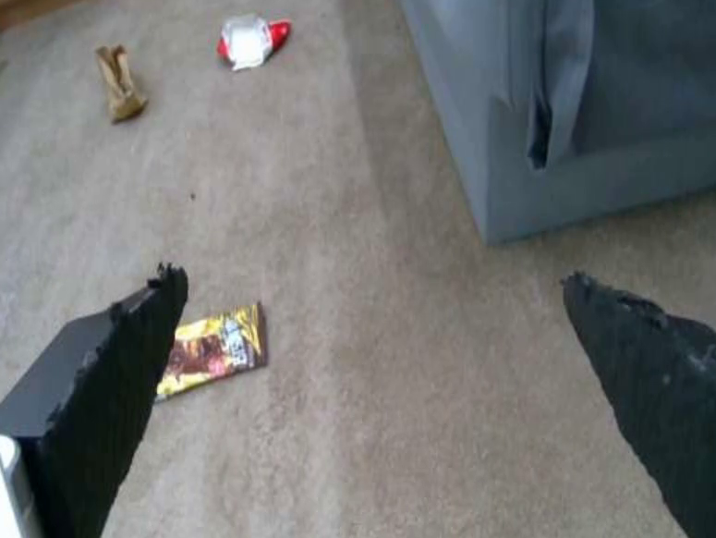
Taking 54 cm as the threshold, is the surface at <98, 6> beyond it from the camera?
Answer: Yes.
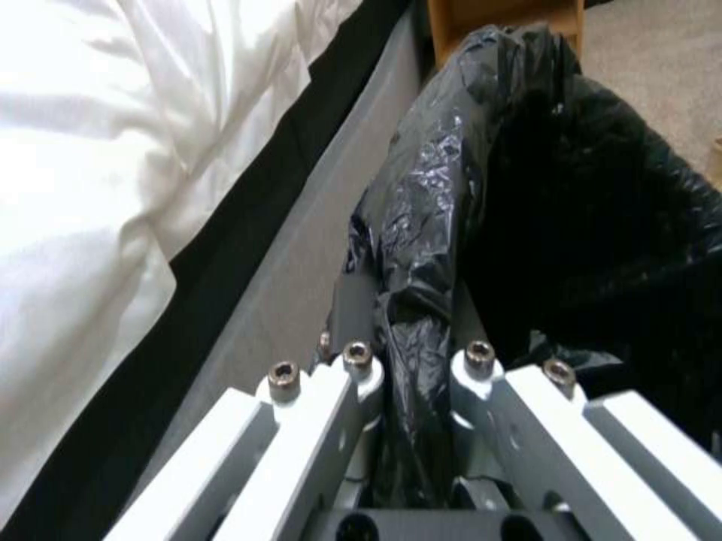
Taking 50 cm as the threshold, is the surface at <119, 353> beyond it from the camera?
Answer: No.
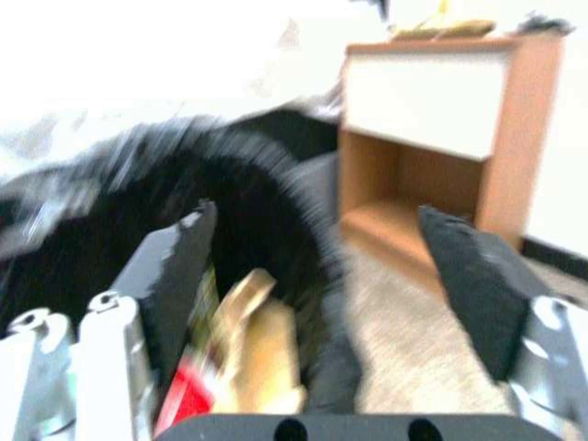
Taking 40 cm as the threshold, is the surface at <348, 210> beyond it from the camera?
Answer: Yes.
